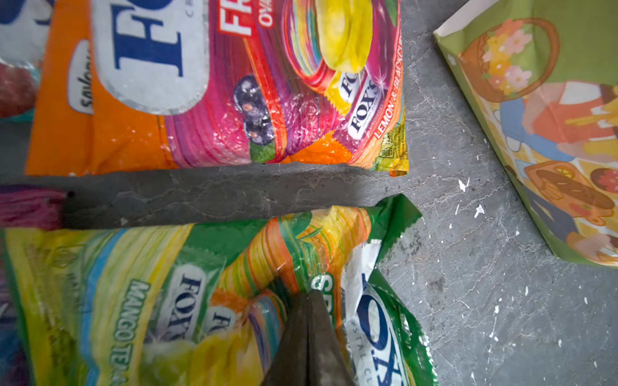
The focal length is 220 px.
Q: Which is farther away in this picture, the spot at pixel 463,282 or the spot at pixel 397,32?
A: the spot at pixel 463,282
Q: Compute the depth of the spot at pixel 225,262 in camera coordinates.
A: 0.085 m
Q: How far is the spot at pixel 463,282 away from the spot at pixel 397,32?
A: 0.161 m
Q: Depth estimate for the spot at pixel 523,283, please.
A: 0.175 m
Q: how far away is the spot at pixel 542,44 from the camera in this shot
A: 0.106 m
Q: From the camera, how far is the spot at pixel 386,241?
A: 0.105 m
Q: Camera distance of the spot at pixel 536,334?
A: 0.178 m
